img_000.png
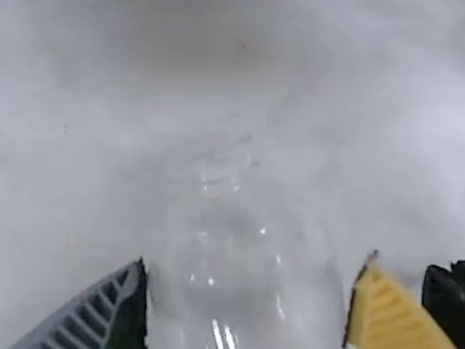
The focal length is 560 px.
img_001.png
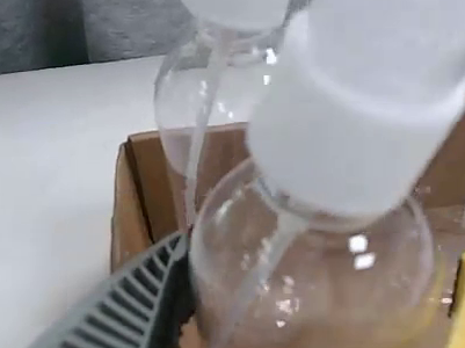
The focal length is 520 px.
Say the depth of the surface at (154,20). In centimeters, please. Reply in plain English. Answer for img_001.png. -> The estimated depth of the surface at (154,20) from the camera is 30.2 cm.
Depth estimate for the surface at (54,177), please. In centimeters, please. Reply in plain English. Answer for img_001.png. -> The surface at (54,177) is at a depth of 22.7 cm.
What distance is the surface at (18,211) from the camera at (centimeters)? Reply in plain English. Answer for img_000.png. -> The surface at (18,211) appears at a camera distance of 13.8 cm.
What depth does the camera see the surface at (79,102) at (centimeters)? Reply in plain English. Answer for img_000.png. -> In camera coordinates, the surface at (79,102) has a depth of 13.9 cm.
